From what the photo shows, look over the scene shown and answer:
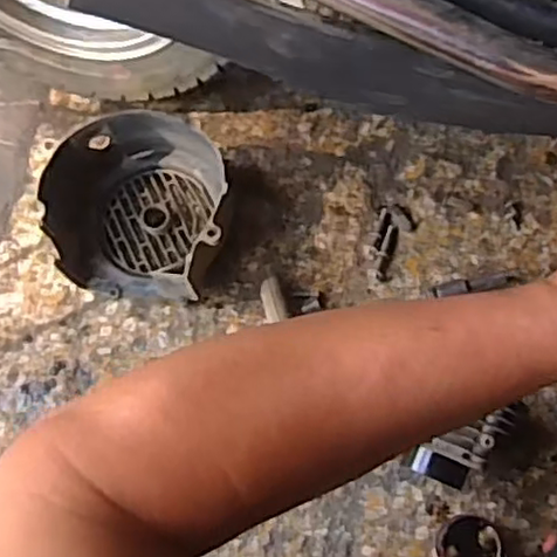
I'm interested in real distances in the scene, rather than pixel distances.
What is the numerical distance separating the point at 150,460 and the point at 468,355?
0.124 meters

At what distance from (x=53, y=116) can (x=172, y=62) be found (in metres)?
0.163

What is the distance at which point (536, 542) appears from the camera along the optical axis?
626mm

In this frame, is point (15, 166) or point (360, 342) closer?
point (360, 342)

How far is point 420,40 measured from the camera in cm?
33.0

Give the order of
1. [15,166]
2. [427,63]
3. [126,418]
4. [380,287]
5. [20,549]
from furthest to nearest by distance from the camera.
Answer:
[15,166] → [380,287] → [427,63] → [126,418] → [20,549]

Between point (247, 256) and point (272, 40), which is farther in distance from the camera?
point (247, 256)

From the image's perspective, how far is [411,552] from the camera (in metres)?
0.639

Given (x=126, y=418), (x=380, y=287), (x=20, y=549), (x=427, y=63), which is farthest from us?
(x=380, y=287)

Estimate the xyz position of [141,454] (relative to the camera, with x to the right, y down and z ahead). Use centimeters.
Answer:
(-4.7, 6.2, 26.4)

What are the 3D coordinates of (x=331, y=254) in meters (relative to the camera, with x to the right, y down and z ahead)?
(0.055, -0.023, 0.741)

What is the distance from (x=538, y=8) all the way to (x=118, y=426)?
253mm

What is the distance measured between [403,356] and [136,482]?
107 millimetres

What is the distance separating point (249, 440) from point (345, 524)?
421mm

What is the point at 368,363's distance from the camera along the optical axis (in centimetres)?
28.2

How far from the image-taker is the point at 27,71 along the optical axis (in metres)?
0.786

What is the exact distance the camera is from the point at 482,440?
1.891 ft

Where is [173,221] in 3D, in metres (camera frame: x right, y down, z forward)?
(-0.101, -0.054, 0.758)

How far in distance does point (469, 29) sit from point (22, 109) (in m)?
0.615

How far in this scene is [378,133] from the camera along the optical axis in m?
0.780

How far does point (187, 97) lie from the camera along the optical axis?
806 mm

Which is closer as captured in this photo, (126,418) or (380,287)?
(126,418)

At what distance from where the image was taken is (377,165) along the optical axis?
2.521 feet
